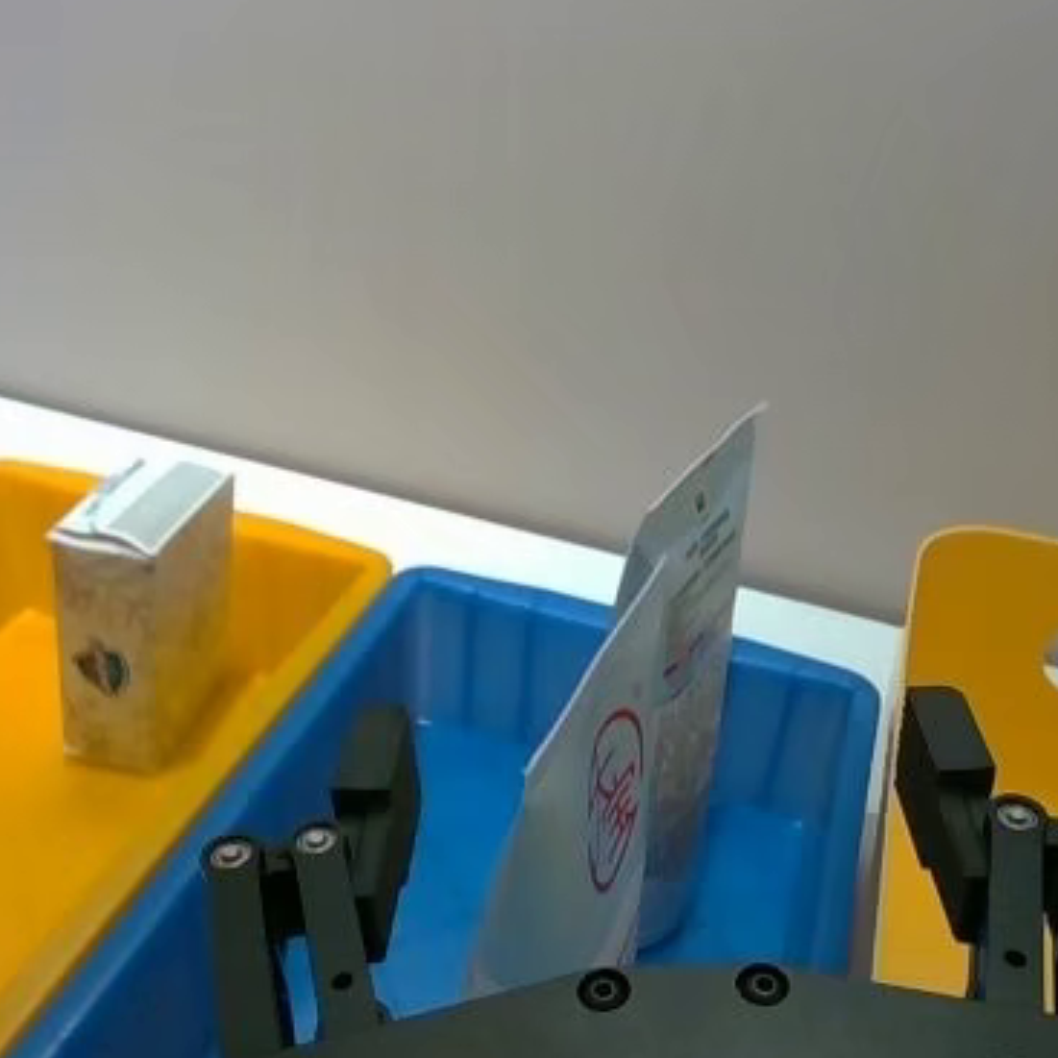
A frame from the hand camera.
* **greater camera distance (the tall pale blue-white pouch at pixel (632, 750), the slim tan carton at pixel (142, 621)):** slim tan carton
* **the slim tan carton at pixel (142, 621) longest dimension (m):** 0.11
